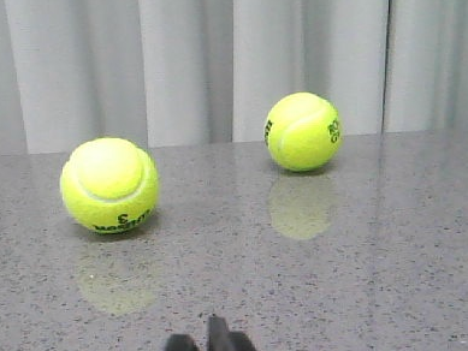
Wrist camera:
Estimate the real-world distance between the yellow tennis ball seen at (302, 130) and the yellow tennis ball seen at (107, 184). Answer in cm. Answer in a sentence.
I get 19.2 centimeters.
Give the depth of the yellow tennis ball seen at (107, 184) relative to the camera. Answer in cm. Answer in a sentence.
The camera is 39.6 centimeters from the yellow tennis ball seen at (107, 184).
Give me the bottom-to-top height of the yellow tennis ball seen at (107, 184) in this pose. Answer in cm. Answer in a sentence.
I'd say 6.5 centimeters.
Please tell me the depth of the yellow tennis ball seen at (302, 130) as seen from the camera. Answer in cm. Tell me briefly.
50.4 centimeters.
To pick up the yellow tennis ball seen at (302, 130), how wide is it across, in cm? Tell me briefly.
About 6.5 centimeters, judging by the image.
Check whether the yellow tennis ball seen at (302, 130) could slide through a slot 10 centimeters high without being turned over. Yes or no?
yes
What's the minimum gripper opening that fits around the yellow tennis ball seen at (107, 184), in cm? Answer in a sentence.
It's about 6.7 centimeters across.
